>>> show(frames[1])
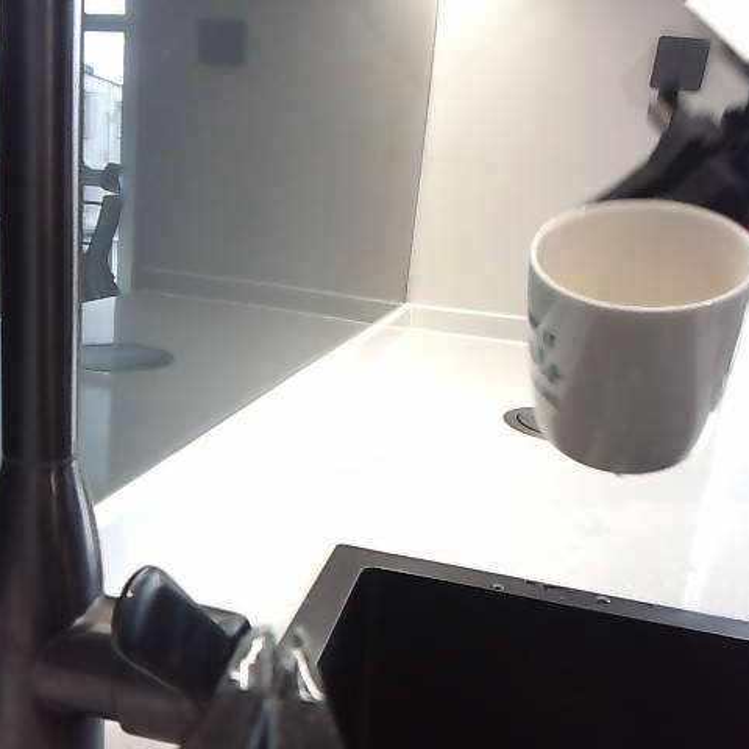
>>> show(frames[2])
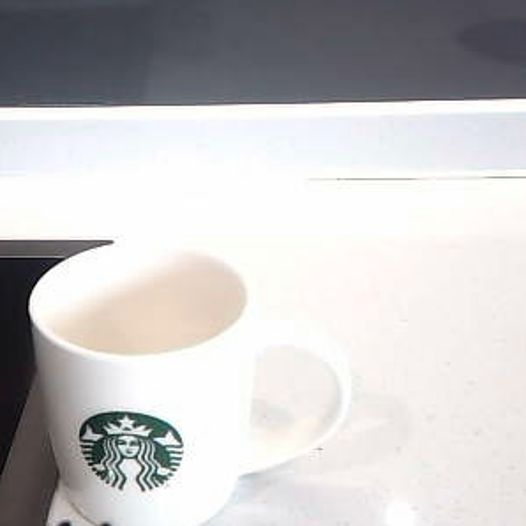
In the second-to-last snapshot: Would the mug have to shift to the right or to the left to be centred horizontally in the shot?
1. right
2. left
2. left
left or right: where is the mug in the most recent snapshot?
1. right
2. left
2. left
